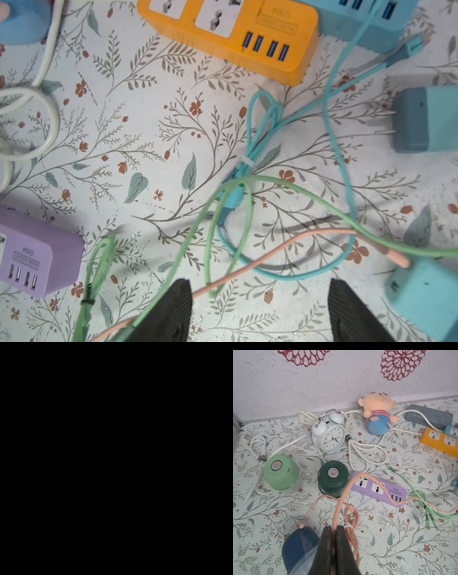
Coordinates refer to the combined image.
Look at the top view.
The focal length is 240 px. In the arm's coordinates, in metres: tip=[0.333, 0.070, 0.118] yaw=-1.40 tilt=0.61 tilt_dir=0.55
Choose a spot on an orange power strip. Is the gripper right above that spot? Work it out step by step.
Orange power strip: at (228, 21)
Where the gripper would land: (291, 239)
Offset right in the image ~ -0.046 m
Offset up in the image ~ 0.165 m
Image right, in the arm's axes = (cos(yaw), sin(yaw)) = (cos(-1.40), sin(-1.40)) = (0.170, -0.985)
Image up, in the arm's axes = (-sin(yaw), cos(yaw)) = (0.985, 0.170)
Move = offset right * image right + offset up * image up = -0.046 * (0.170, -0.985) + 0.165 * (0.985, 0.170) = (0.155, 0.073) m
New position = tip + move = (0.333, 0.070) + (0.155, 0.073) = (0.488, 0.143) m
Length of the move = sqrt(0.155**2 + 0.073**2) = 0.171 m
Lined up (within 0.02 m)? 0.171 >= 0.02, so no
